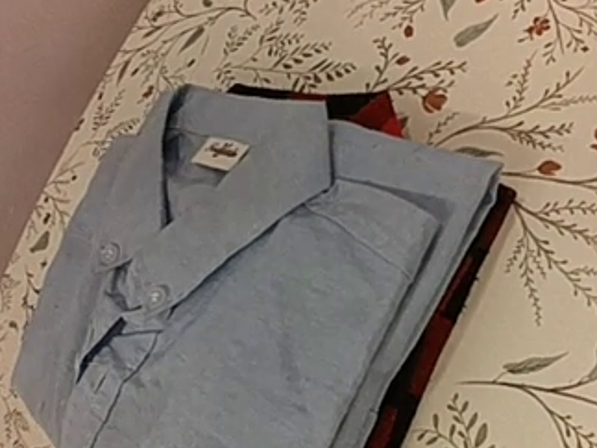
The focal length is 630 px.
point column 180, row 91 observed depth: 15.2 inches.
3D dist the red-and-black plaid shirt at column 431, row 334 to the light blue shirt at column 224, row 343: 3.7 inches.
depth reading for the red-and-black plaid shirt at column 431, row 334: 11.0 inches.
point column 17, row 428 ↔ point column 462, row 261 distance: 15.4 inches.
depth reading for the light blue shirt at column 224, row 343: 11.0 inches.
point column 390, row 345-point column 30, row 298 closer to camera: Point column 390, row 345.
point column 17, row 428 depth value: 18.5 inches.
